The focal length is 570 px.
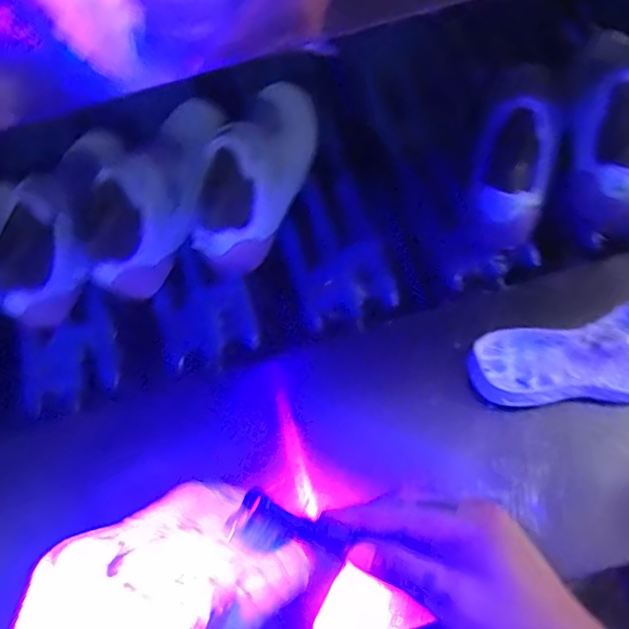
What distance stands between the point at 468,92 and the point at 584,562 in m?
0.544

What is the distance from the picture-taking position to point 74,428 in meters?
0.542

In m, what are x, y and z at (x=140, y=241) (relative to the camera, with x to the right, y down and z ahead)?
(-0.164, -0.066, 0.563)

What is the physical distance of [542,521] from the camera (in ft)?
1.358

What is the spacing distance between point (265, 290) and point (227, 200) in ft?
0.298

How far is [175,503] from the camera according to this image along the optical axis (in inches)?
11.43

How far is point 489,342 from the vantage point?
470 mm

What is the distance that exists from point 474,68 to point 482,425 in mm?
462

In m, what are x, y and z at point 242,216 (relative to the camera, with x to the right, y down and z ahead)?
(-0.065, -0.087, 0.544)

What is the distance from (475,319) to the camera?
1.617 ft

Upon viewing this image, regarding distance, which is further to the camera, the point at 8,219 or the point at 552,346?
the point at 8,219

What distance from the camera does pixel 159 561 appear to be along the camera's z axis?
0.234 metres

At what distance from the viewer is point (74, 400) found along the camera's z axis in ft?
1.795

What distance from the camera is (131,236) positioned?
0.560m

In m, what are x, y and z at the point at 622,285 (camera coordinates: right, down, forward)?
(0.272, -0.024, 0.498)

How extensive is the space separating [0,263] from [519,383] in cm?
46.5

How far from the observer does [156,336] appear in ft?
1.872

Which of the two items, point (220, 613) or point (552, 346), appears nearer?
point (220, 613)

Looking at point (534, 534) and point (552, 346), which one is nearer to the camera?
point (534, 534)

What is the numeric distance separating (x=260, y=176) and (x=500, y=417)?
12.15 inches

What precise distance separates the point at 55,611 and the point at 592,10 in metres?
0.816

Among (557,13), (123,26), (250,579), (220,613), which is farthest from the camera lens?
(557,13)

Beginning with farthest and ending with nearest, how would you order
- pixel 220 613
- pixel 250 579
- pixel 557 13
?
pixel 557 13 → pixel 250 579 → pixel 220 613
